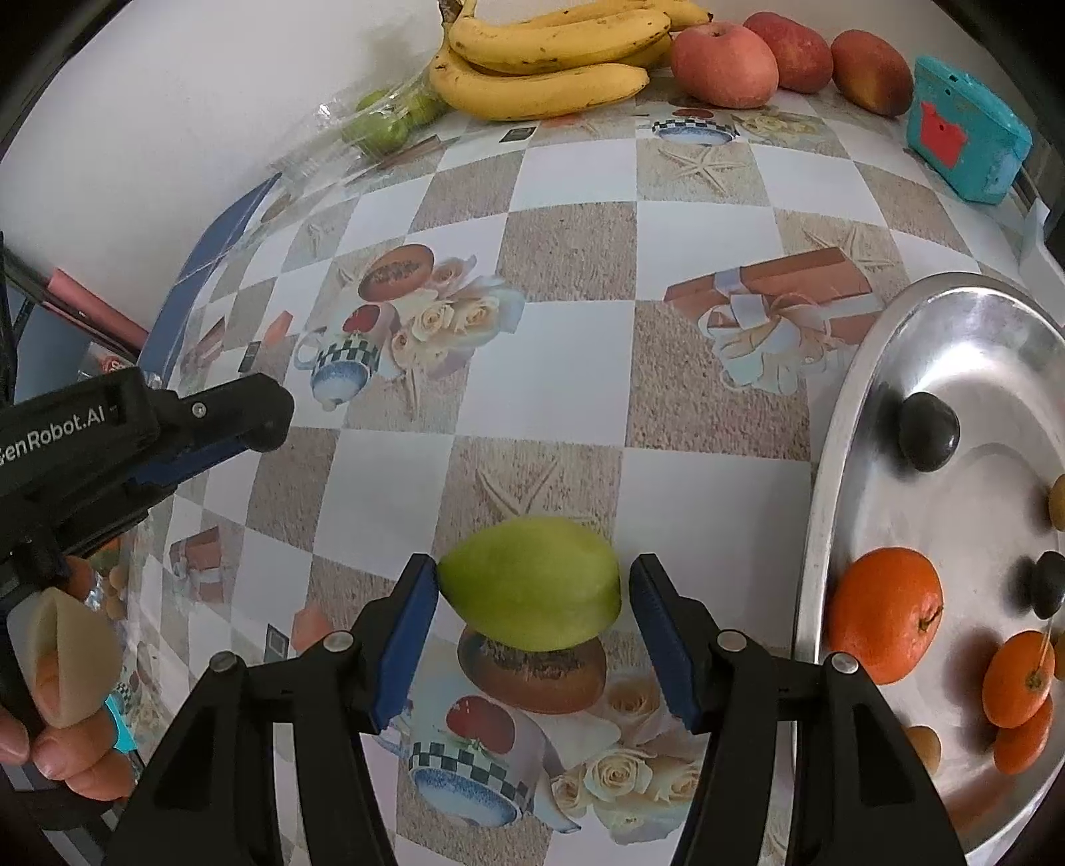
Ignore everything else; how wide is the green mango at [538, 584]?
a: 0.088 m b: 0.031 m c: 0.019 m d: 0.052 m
d: 0.052 m
